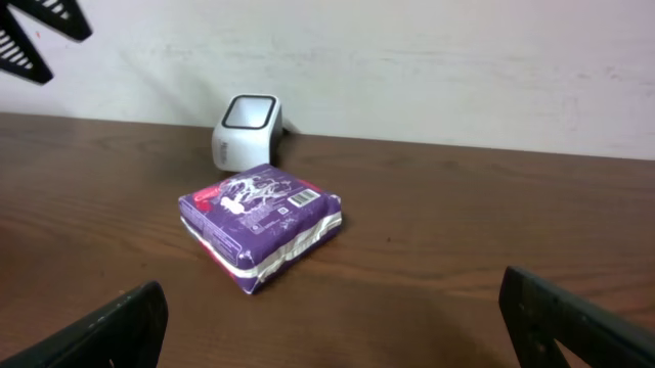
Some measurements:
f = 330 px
Q: camera frame is x right, y down, z forward. where is the white barcode scanner, in millimeters?
A: [-109, -65, 468]
Q: Determine the 3D coordinates of the purple pack in the camera frame, defined as x right, y down, z forward, and express them in millimeters.
A: [-58, 31, 309]
